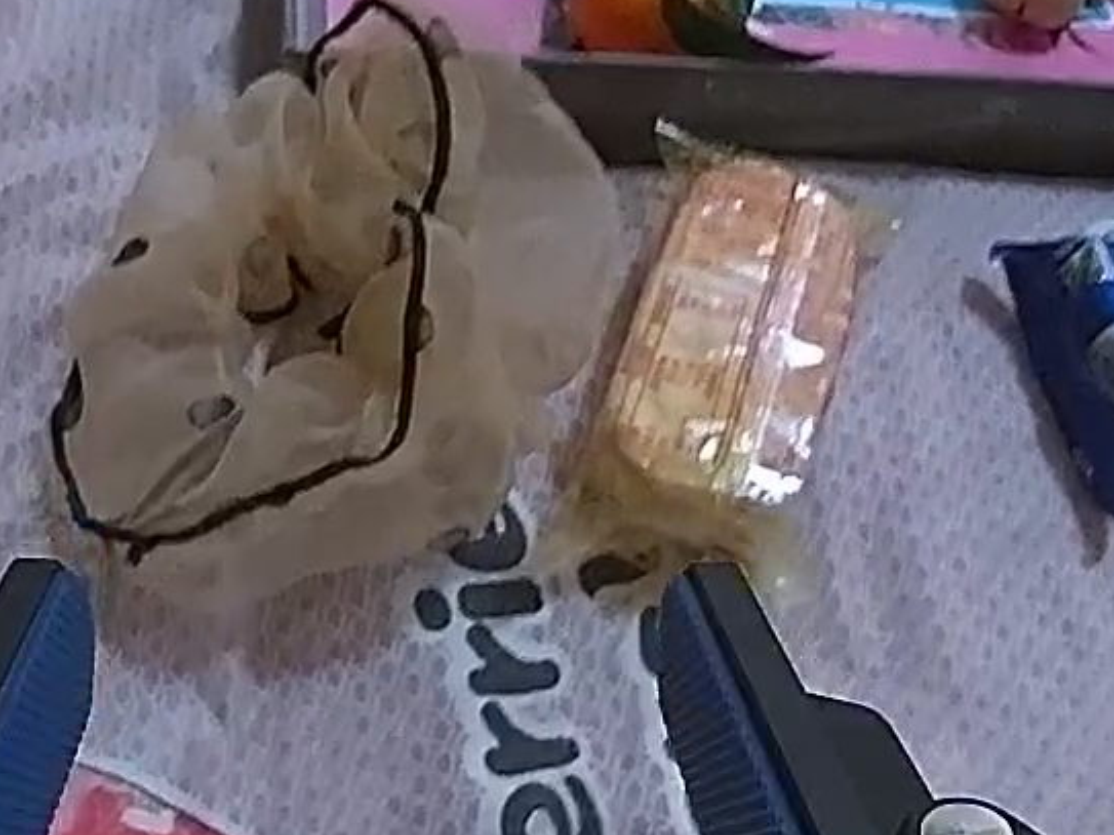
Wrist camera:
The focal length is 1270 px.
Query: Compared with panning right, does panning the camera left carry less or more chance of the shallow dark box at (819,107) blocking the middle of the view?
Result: less
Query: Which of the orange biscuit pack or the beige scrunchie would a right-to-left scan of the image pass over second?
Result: the beige scrunchie
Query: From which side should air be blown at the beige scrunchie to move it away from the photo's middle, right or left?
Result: right
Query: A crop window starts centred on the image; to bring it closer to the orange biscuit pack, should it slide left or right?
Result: right
